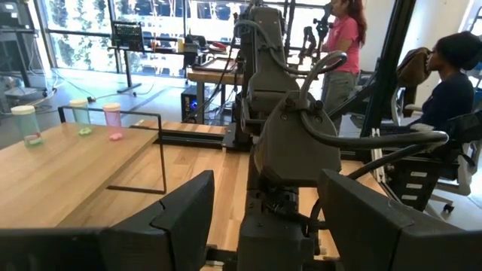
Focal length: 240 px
Input: If the robot clears objects from right to left in the image, which does it pick first, the pink bottle near [111, 108] or the white cap near [24, 109]?
A: the pink bottle
B: the white cap
Output: A
Input: Would a rightward sideways sweep of the gripper, in the camera's view, be the direction that could clip the pink bottle near [111, 108]?
A: no
B: yes
Output: A
Input: Would shifting the gripper to the right, as the camera sees it, shrink its sideways misalignment with the white cap near [24, 109]?
A: yes
B: no
Output: B
